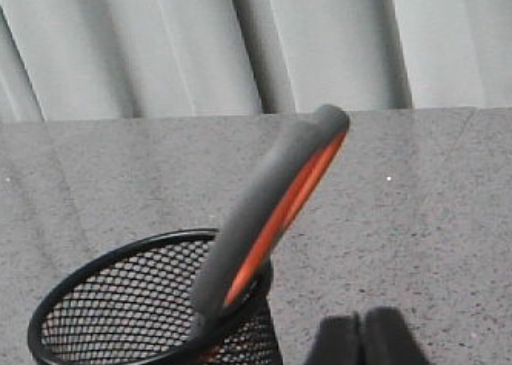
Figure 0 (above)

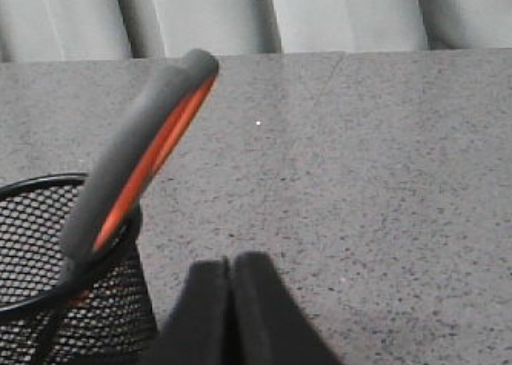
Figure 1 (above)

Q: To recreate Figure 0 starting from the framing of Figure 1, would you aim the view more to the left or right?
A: Left.
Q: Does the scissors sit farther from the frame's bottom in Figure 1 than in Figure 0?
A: Yes.
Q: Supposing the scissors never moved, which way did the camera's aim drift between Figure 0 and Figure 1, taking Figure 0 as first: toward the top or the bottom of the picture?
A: The bottom.
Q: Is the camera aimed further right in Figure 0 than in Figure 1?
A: No.
